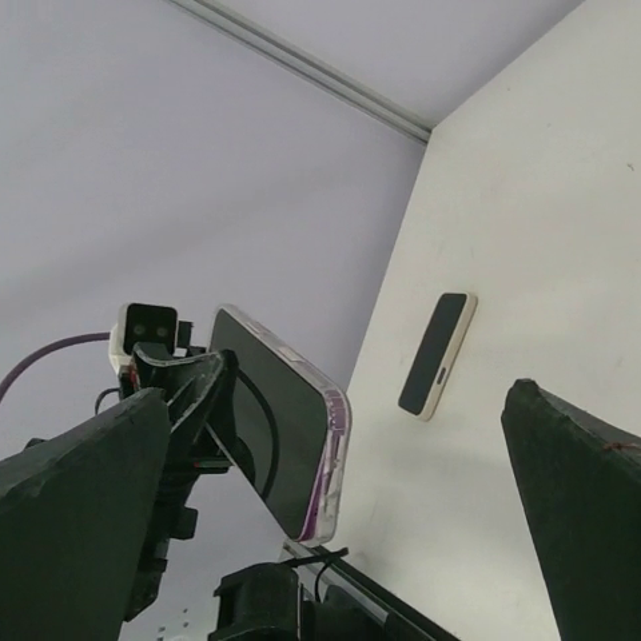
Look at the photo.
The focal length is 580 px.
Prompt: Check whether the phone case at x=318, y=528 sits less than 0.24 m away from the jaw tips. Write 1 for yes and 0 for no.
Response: 1

